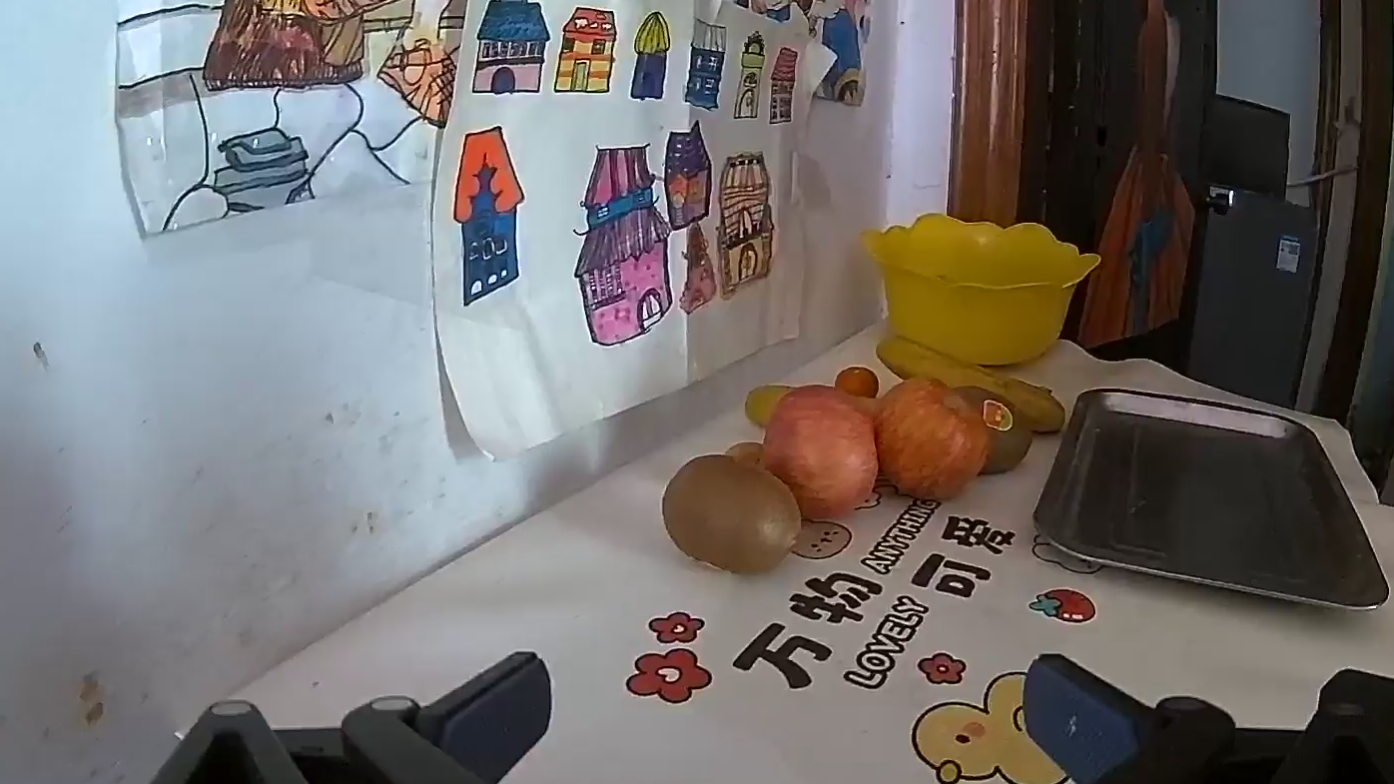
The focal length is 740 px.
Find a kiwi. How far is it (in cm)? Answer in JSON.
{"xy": [731, 512], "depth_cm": 31.5}
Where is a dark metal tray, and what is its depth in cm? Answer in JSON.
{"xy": [1210, 494], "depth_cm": 41.7}
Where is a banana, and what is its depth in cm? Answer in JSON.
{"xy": [971, 372], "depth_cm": 46.9}
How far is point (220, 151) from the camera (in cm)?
17.6
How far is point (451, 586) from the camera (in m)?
0.301
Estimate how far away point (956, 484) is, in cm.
38.8
